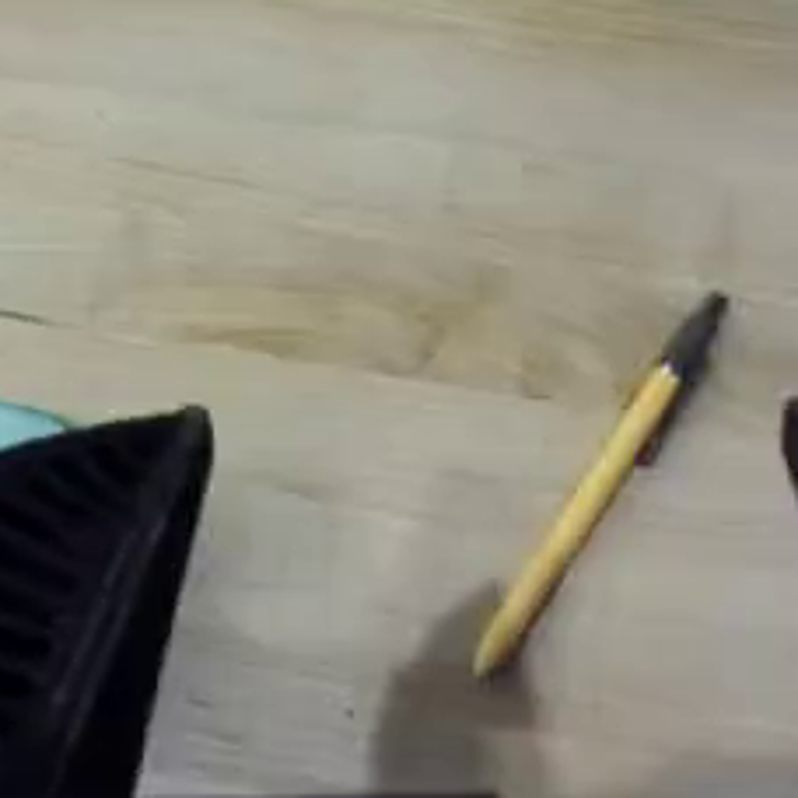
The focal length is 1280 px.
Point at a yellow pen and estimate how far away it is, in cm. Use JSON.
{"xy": [642, 432], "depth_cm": 41.1}
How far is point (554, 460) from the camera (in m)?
0.419
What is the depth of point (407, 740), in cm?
39.0
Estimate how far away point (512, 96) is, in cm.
47.0
